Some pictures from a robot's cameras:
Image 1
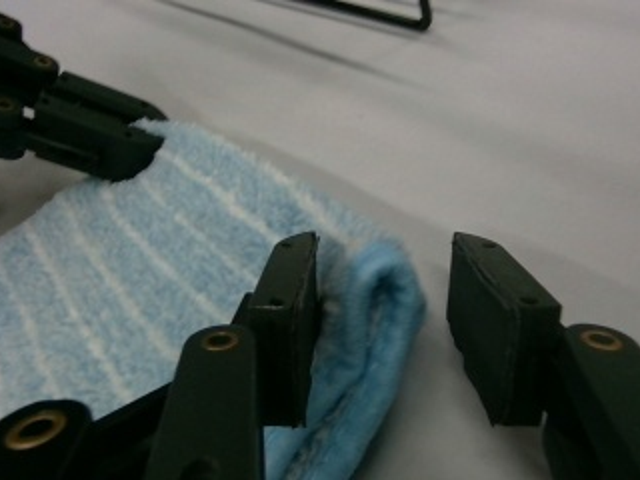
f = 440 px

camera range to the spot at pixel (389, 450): 0.102 m
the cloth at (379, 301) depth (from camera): 0.102 m
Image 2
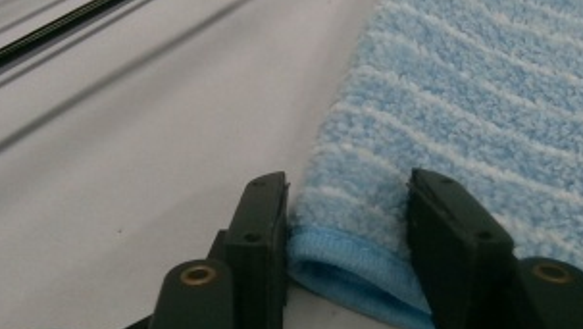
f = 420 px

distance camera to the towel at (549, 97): 0.110 m
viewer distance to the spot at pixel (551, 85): 0.113 m
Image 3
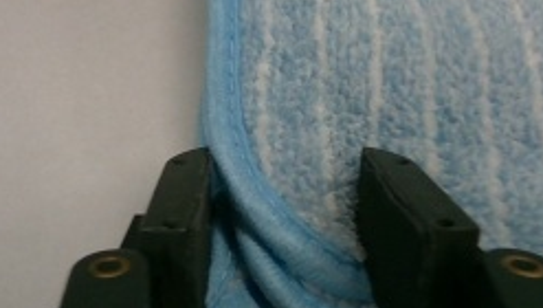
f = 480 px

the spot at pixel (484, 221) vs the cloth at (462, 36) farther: the cloth at (462, 36)
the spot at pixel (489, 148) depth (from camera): 0.113 m
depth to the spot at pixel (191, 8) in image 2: 0.152 m
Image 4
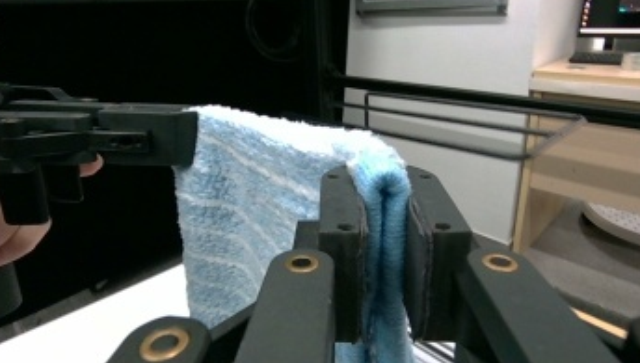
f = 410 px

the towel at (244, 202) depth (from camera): 0.172 m
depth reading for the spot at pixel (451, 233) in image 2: 0.071 m
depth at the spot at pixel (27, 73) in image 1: 0.160 m
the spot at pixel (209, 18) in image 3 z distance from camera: 0.108 m
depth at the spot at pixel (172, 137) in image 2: 0.127 m
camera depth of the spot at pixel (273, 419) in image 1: 0.069 m
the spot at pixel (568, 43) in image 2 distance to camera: 0.124 m
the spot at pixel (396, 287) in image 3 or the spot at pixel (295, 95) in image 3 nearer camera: the spot at pixel (396, 287) in image 3
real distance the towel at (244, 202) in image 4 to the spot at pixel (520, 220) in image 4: 1.543 m
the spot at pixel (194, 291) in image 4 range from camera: 0.199 m
